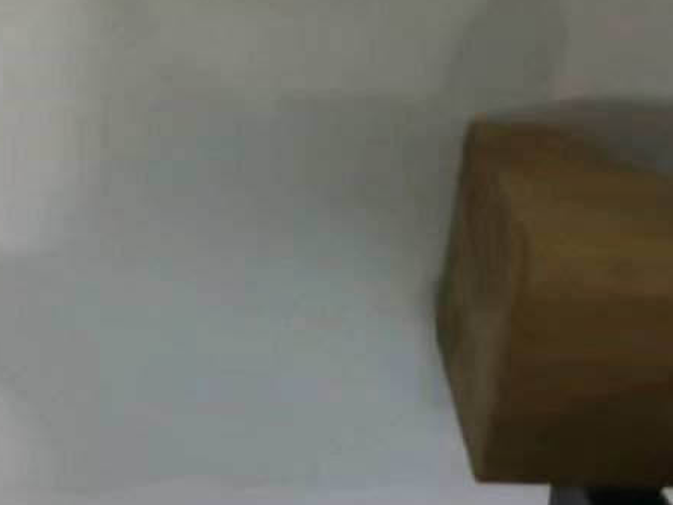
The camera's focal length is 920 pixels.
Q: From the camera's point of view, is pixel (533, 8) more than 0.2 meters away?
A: no
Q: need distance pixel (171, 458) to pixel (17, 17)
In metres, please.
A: 0.068 meters
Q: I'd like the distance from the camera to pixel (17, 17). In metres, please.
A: 0.103 meters
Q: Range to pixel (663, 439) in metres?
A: 0.094 meters
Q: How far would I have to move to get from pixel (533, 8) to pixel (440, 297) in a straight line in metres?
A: 0.039 meters
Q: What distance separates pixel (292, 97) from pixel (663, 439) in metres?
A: 0.055 meters
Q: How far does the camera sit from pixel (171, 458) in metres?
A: 0.139 meters
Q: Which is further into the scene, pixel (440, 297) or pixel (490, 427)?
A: pixel (440, 297)
